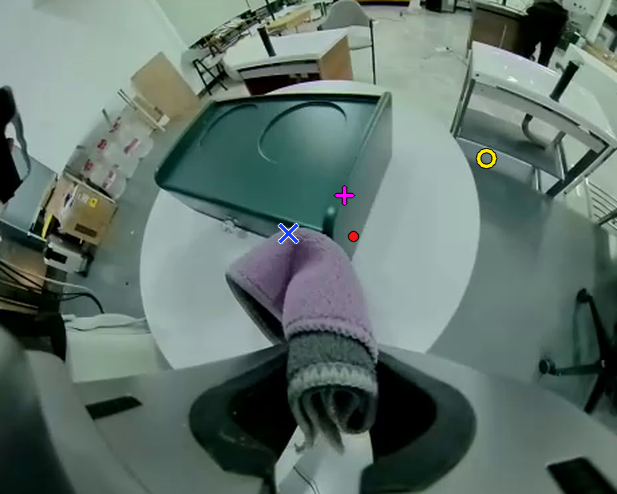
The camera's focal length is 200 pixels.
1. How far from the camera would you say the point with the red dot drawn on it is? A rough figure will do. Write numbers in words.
Seven inches.
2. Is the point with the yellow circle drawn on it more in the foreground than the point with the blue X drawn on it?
Nope.
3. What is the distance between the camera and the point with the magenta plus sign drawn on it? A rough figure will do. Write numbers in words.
Five inches.
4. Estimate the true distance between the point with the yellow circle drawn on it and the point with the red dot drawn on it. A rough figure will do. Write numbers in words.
Fifty-one inches.
